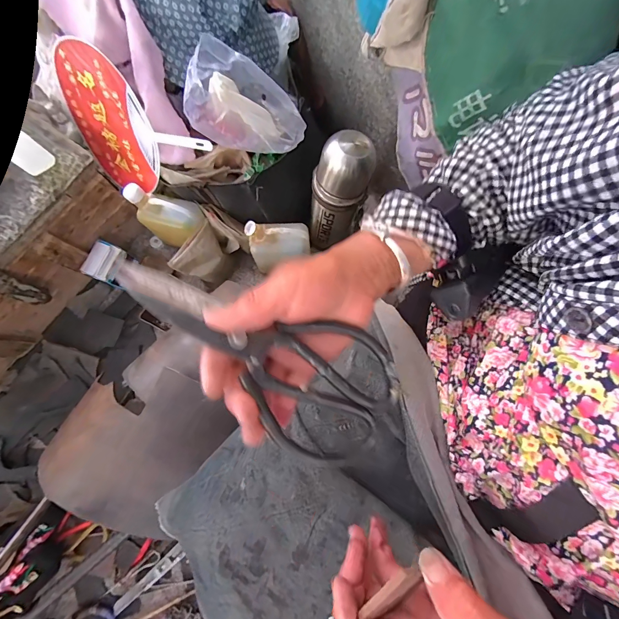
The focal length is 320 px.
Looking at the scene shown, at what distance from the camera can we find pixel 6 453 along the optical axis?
1.928 ft

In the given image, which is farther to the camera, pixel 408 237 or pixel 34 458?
pixel 34 458

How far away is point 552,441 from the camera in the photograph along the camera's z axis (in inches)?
7.93

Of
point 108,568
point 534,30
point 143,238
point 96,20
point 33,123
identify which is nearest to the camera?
point 534,30

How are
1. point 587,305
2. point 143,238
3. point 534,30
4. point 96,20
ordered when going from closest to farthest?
1. point 587,305
2. point 534,30
3. point 96,20
4. point 143,238

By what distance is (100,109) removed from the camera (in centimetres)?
49.9

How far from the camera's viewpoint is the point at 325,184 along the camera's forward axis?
0.518 metres

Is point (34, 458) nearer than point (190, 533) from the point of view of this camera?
No

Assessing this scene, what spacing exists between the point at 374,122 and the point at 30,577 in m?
0.999

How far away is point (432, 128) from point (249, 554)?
1.790 ft

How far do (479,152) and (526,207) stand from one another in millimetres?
61

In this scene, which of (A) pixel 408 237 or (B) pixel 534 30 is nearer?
(A) pixel 408 237

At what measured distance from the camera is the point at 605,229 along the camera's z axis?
15.6 cm

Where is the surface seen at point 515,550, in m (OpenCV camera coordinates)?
(0.161, 0.189, 0.248)

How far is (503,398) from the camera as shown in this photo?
0.783 feet

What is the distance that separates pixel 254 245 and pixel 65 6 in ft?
1.381

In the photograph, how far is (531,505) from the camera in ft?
0.705

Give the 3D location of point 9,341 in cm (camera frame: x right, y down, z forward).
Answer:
(-52.3, 5.5, 55.6)

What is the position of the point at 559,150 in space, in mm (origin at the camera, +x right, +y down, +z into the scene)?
(143, -91, 182)

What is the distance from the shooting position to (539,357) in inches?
8.09

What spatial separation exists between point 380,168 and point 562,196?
58.1cm

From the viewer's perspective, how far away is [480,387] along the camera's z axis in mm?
258

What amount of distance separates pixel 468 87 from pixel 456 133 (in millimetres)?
59
